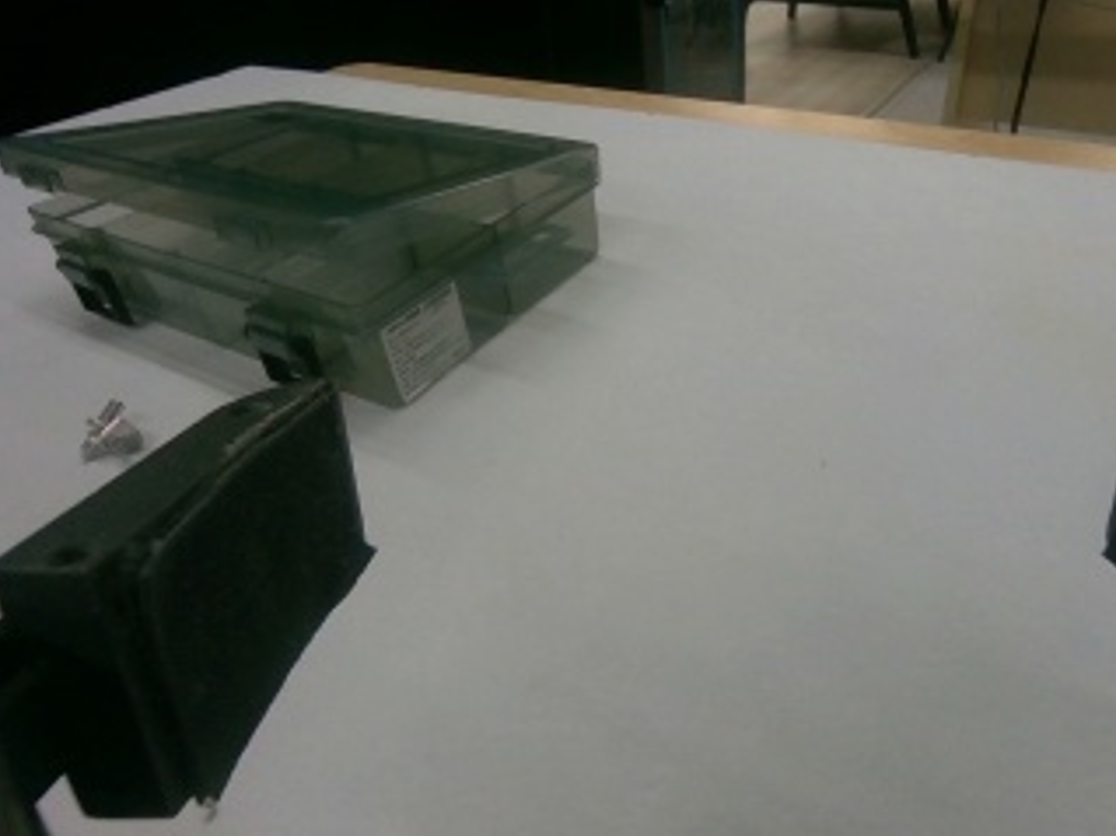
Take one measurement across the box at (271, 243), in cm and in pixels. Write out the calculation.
True size ≈ 21.4 cm
Endpoints: (31, 211), (558, 283)
Size in the image = sqrt((558 - 31)^2 + (283 - 211)^2) = 532 px
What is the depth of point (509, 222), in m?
0.276
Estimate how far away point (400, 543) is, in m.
0.205
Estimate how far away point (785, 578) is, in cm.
18.8
